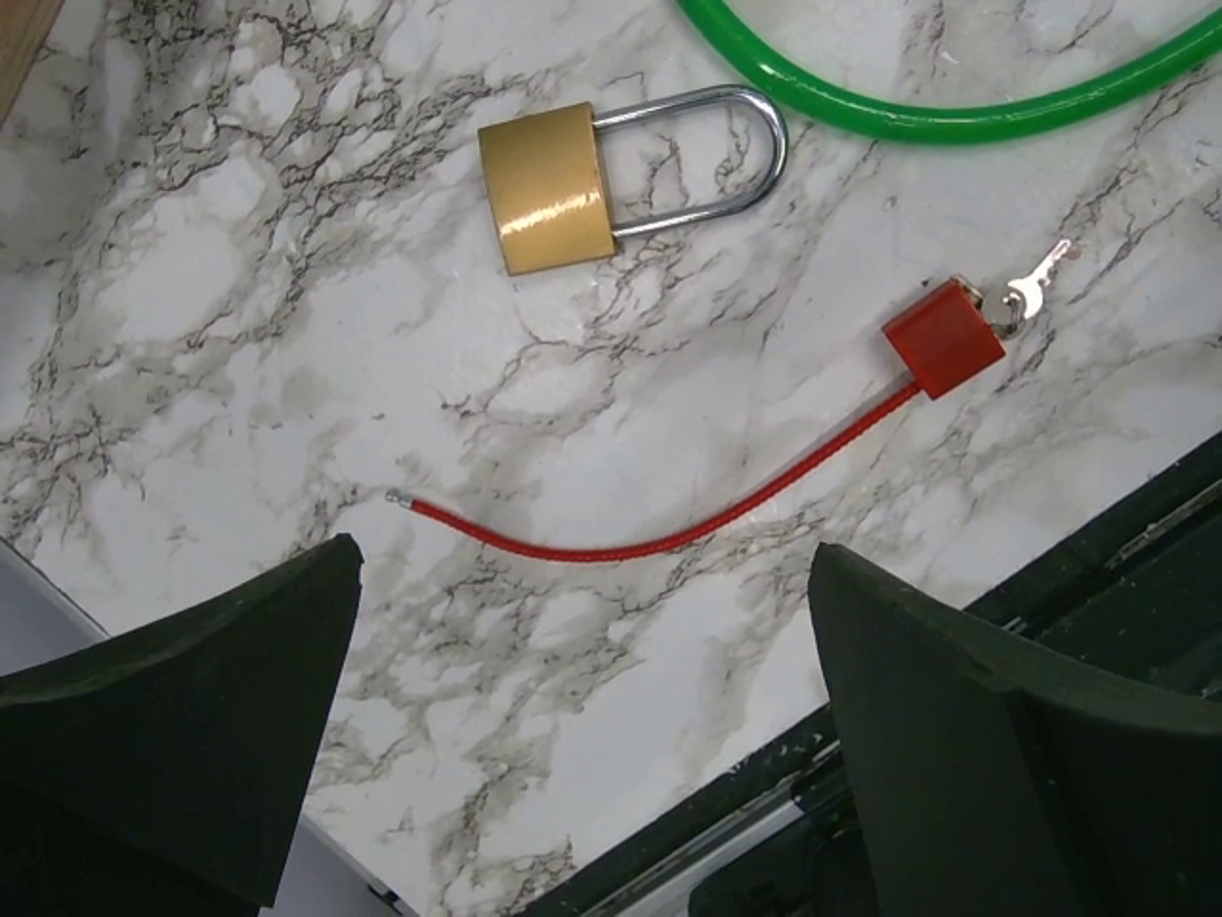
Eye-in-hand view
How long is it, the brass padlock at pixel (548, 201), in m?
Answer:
I make the brass padlock at pixel (548, 201) about 0.113 m.
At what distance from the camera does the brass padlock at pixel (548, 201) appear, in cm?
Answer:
28.4 cm, roughly.
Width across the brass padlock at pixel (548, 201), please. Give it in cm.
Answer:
Close to 4.6 cm.
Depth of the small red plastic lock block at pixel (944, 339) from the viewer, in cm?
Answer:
27.1 cm from the camera.
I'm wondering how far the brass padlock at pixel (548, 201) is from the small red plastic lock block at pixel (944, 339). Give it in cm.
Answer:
Approximately 15.6 cm.
